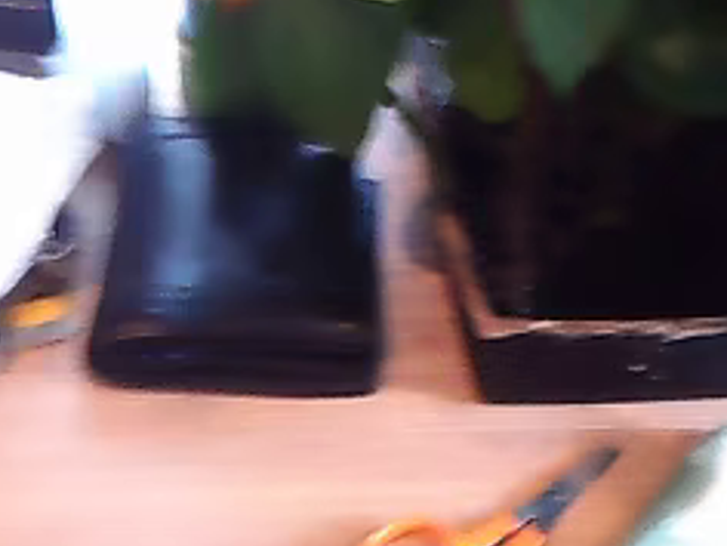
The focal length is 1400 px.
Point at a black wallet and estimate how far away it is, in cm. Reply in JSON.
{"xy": [241, 288], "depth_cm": 45.1}
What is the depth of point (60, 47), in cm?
38.9
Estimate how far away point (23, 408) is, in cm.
44.3
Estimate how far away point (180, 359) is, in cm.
44.4
